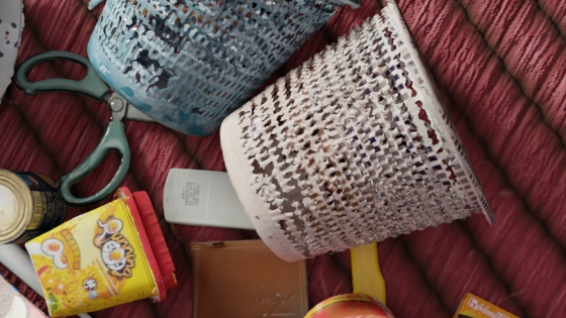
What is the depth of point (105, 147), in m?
0.95
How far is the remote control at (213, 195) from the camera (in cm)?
95.2
